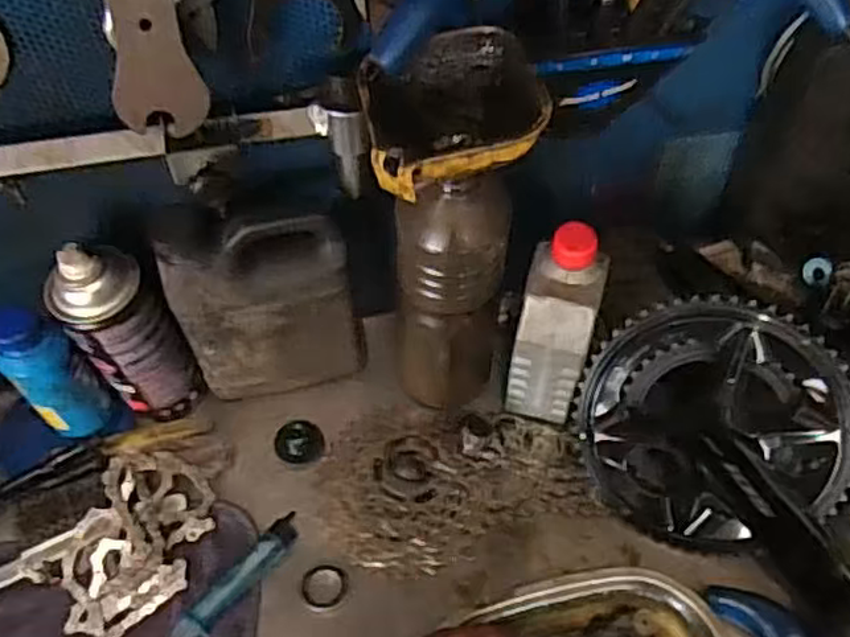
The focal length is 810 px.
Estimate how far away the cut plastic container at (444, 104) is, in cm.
45.1
